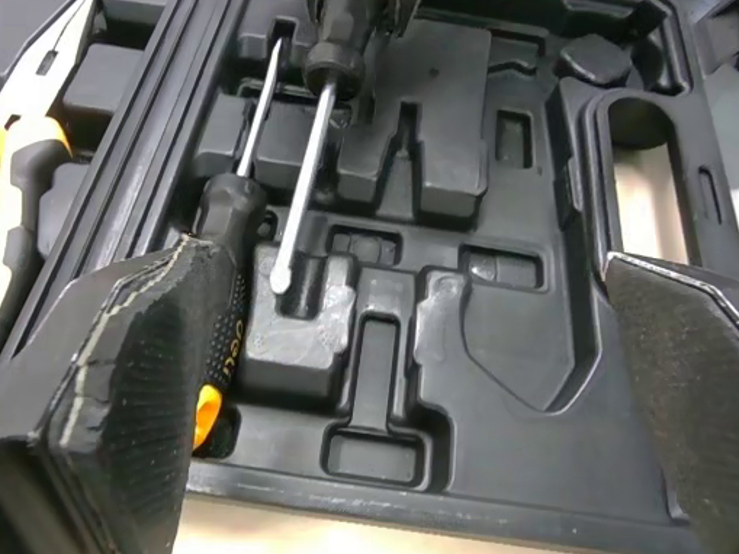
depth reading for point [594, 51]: 26.6 cm.
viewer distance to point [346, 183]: 20.3 cm.
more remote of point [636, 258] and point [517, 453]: Point [517, 453].
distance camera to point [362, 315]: 17.6 cm.
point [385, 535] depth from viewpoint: 14.9 cm.
